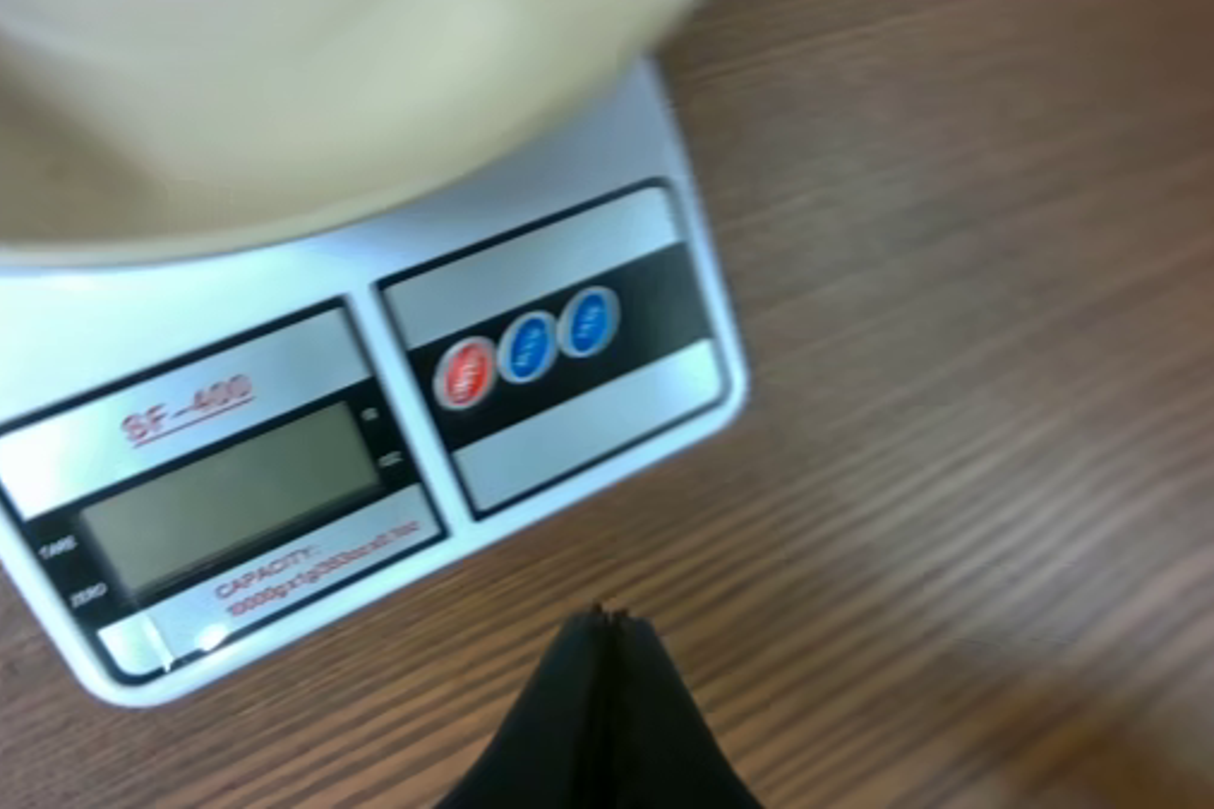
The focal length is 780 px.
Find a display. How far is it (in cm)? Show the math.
Location: (298, 469)
Edge pixels: (212, 455), (248, 539)
Apparent size = √((248 - 212)² + (539 - 455)²) = 91 px
True size ≈ 1.8 cm
Distance = focal length · true size / apparent size = 780 · 1.8 / 91 = 15.4 cm
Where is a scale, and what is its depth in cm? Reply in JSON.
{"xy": [241, 433], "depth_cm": 14.7}
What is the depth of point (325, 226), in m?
0.07
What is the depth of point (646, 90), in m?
0.17
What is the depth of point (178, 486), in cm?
14.4
